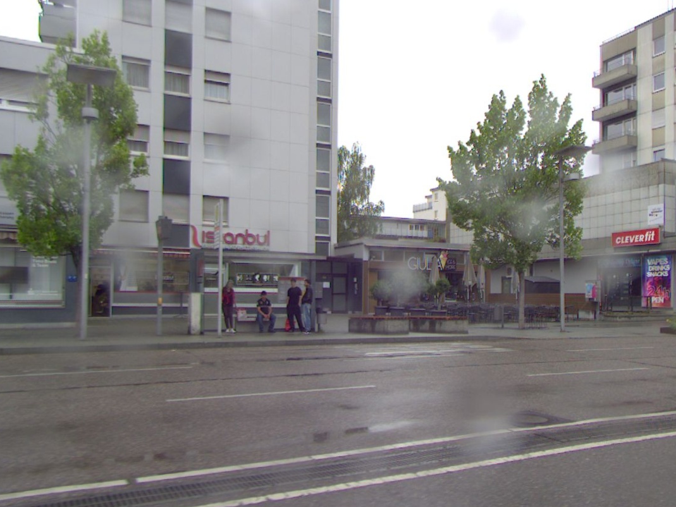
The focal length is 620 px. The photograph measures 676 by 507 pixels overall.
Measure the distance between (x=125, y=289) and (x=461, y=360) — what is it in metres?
19.5

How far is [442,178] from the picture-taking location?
24519mm

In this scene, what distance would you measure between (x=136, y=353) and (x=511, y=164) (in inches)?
587

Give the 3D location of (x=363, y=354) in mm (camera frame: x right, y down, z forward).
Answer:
(548, 1997, 12723)

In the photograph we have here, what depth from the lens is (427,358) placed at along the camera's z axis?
12063 millimetres

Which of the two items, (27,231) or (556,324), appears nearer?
(27,231)

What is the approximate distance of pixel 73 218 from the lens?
55.0ft

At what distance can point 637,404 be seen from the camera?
7.28 m

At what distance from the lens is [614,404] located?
289 inches

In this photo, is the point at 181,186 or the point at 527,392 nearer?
the point at 527,392

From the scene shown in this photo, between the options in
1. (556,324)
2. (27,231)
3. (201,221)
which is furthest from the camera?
(201,221)

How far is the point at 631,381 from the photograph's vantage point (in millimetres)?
9066

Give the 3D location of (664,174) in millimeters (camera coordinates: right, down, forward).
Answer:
(17241, -4047, 31982)

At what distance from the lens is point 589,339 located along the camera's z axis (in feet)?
53.0

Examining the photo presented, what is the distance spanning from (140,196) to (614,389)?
77.1 ft

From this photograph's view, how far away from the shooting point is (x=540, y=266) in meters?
41.1

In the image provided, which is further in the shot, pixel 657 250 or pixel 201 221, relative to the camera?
pixel 657 250

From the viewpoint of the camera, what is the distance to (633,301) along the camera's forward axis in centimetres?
3402

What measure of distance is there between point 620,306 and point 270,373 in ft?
85.1

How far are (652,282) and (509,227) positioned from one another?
14.3m

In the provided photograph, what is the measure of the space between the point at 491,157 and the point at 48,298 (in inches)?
649

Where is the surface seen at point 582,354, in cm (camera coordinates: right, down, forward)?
(514, 204, 1270)

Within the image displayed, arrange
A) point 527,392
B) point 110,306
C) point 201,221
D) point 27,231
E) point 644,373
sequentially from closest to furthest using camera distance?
point 527,392
point 644,373
point 27,231
point 110,306
point 201,221
